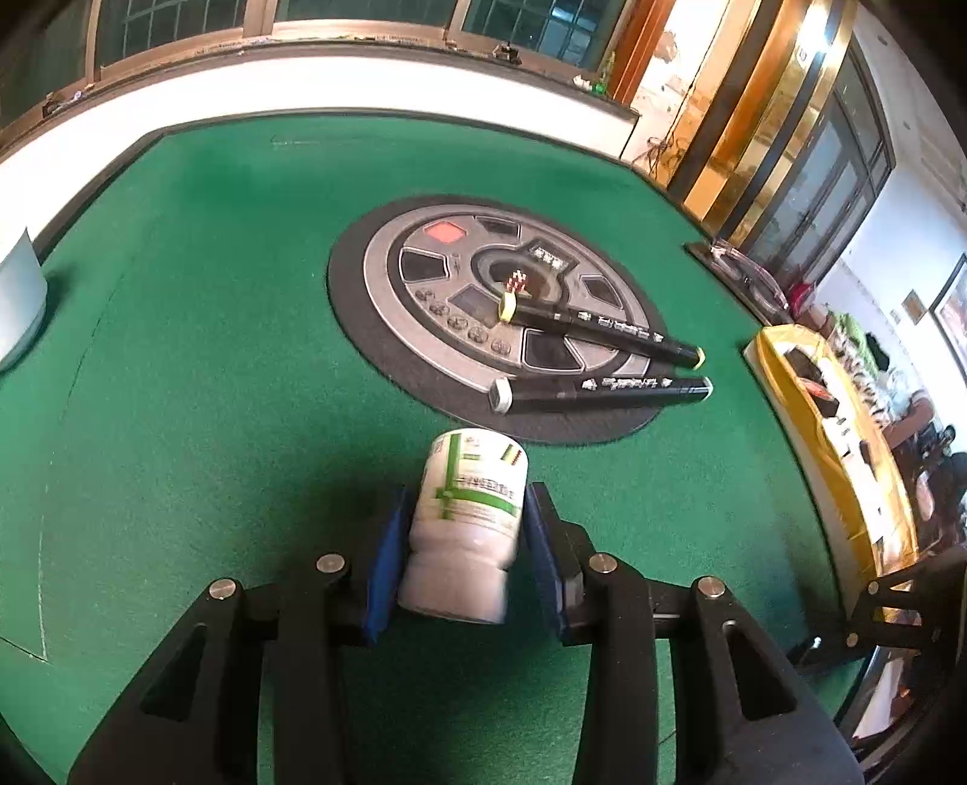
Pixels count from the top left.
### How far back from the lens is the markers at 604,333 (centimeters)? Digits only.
19.1

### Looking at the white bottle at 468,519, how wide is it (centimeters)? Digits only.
3.0

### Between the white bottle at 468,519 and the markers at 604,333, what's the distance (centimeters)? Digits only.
14.1

